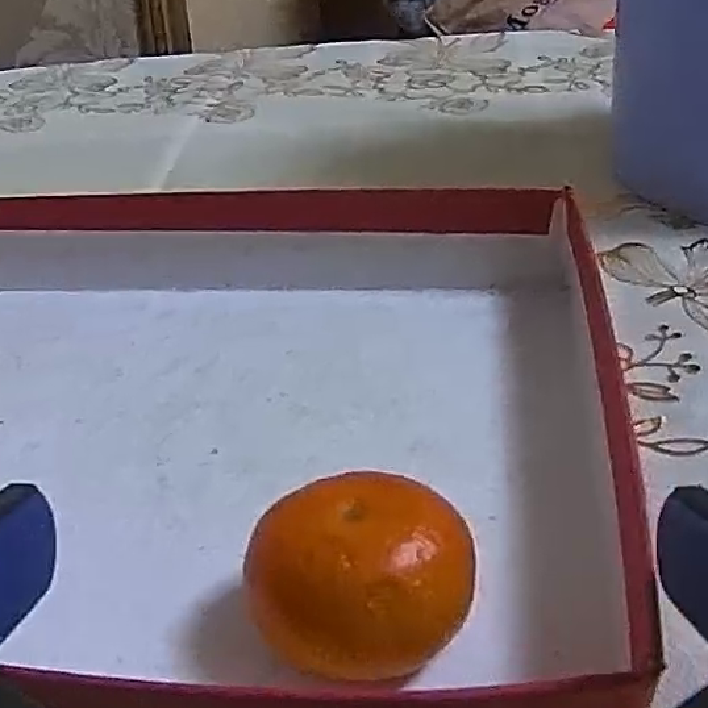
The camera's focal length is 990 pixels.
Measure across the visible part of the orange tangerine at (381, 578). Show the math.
Physical size: about 4.4 cm
Endpoints: (244, 578), (475, 578)
Size in pixels = 475 - 244 = 231 px
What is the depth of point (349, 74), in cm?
55.7
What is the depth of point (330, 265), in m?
0.317
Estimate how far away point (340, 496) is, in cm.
18.3
